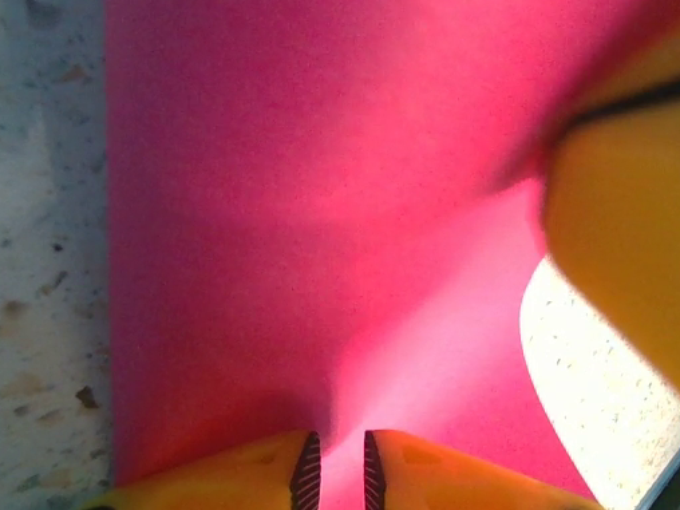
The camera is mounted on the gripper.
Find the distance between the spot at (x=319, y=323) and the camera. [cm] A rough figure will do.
8
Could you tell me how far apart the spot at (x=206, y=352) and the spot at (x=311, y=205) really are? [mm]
25
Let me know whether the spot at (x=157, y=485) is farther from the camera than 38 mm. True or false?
true
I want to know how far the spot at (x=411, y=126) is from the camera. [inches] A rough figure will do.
3
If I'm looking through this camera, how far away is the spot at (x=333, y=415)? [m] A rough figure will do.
0.09
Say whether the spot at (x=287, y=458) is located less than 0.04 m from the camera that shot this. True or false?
false
